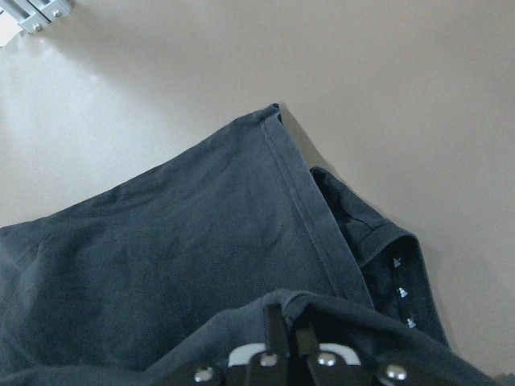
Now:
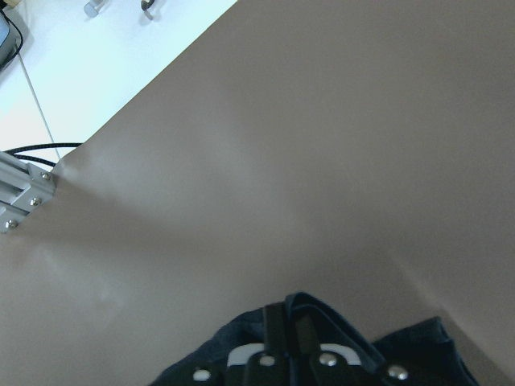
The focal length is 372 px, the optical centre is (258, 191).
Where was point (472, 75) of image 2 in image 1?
out of view
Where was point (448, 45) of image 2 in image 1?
out of view
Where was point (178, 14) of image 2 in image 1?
out of view
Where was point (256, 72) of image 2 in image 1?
out of view
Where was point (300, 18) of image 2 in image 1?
out of view
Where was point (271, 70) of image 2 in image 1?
out of view
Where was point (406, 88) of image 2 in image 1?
out of view
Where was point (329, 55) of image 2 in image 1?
out of view
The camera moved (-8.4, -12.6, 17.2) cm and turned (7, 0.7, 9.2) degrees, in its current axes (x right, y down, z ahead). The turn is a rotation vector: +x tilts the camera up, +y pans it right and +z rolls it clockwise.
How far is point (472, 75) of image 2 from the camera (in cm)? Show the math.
Same point in image 1: out of view, so can't triangulate
Estimated depth ~ 28.7 cm
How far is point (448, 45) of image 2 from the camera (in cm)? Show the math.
Same point in image 1: out of view, so can't triangulate
Estimated depth ~ 30.4 cm
